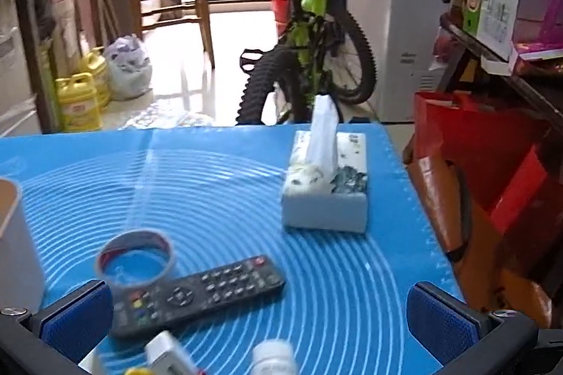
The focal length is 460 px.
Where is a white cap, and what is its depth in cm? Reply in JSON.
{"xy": [273, 353], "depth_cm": 32.7}
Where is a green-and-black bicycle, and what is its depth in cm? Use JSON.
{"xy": [312, 36], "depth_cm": 109.1}
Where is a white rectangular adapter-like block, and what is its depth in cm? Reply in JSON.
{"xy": [170, 363], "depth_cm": 30.6}
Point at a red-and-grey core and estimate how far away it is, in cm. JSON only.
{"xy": [137, 258], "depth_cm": 46.1}
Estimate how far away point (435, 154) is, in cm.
78.0
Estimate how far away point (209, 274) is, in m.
0.419
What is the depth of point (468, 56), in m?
1.160
